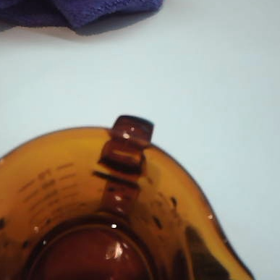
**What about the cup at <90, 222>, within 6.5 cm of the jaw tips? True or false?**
true

